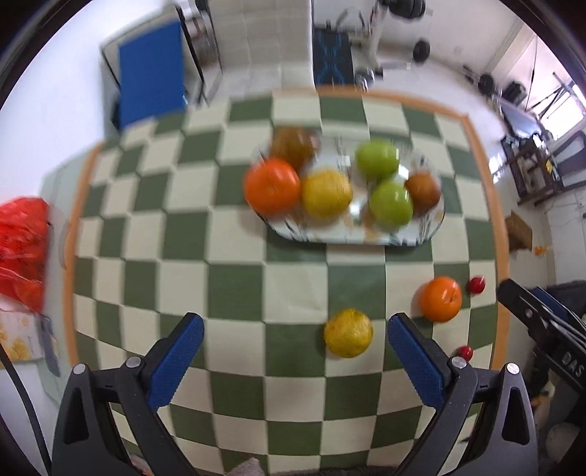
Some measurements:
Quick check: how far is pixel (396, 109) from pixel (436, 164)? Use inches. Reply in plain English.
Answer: The distance from pixel (396, 109) to pixel (436, 164) is 5.2 in.
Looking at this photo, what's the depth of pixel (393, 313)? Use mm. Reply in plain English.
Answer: Along the camera's viewing axis, pixel (393, 313) is 278 mm out.
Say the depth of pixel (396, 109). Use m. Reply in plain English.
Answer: The camera sees pixel (396, 109) at a depth of 0.338 m.
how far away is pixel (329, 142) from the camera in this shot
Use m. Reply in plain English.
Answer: The distance between the lens and pixel (329, 142) is 0.299 m.
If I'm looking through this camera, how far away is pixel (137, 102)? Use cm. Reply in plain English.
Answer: The distance between the lens and pixel (137, 102) is 59.0 cm.
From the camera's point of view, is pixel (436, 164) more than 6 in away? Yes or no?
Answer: yes
